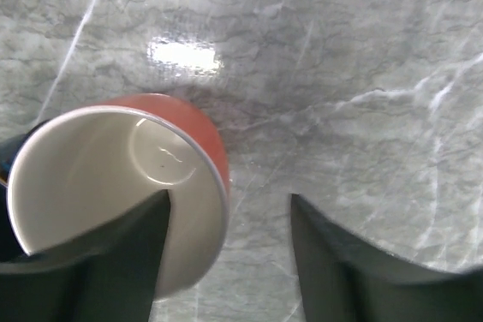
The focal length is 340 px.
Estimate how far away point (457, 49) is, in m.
0.208
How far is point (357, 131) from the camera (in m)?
0.223
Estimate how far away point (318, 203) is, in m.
0.237
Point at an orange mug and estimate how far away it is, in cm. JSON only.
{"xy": [60, 187], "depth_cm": 14.1}
